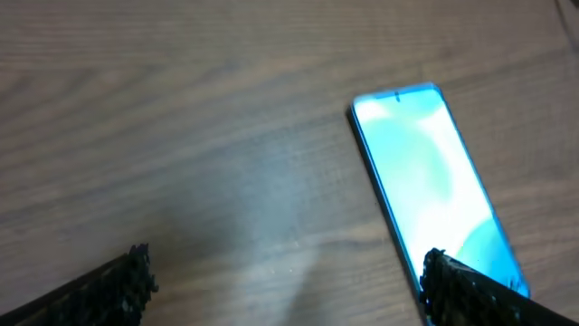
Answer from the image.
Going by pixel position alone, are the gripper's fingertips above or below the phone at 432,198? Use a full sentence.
In the image, the gripper's fingertips are below the phone at 432,198.
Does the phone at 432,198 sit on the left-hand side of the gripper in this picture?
No
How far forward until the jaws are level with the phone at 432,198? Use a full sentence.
The forward distance from the fingertips along the gripper's pointing direction to the phone at 432,198 is 90 mm.
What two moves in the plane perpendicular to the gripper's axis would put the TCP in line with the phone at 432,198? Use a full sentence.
The sideways and vertical offset from the gripper's axis to the phone at 432,198 is 93 mm right and 31 mm down.
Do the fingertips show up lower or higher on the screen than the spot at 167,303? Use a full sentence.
The fingertips are higher in the shot.
